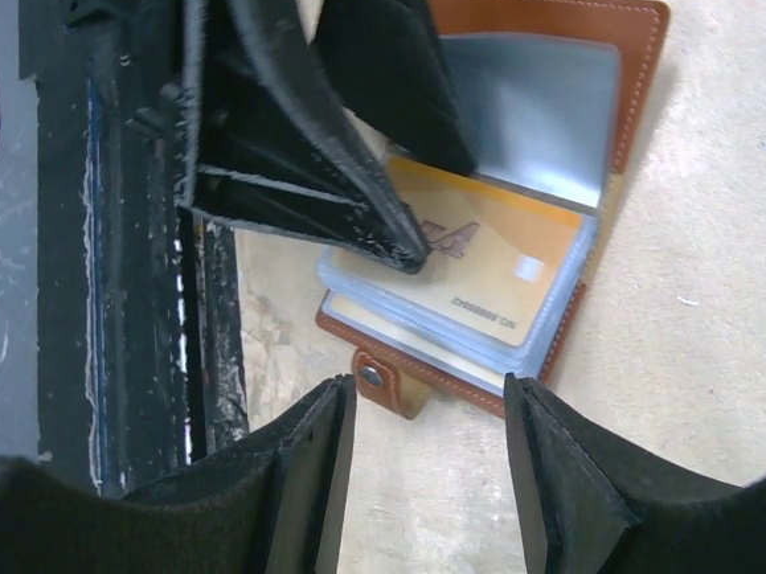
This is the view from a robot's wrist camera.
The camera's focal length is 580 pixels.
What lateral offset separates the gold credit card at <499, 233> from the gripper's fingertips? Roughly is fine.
right 1 in
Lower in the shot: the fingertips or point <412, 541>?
point <412, 541>
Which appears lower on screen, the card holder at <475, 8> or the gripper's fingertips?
the gripper's fingertips
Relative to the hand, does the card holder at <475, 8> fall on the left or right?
right
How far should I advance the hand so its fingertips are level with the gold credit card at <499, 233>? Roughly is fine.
about 3 in
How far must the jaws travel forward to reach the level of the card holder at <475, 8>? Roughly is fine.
about 6 in
